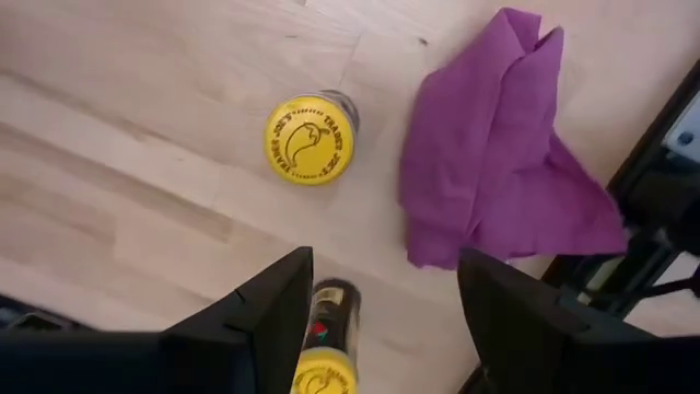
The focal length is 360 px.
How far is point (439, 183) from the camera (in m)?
0.26
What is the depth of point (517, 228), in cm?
26.8
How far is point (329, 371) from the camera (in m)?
0.24
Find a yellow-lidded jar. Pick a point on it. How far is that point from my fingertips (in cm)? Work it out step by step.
Where the fingertips would meet: at (387, 259), depth: about 10.9 cm
Yellow-lidded jar: at (314, 122), depth: about 18.4 cm
Ahead = object depth - fingertip depth = 18.4 - 10.9 = 7.5 cm
Right of the fingertips: about -3.1 cm
Down from the fingertips: about -5.8 cm
Total distance = sqrt(ahead^2 + right^2 + down^2) = sqrt(7.5^2 + (-3.1)^2 + (-5.8)^2) = 10.0 cm
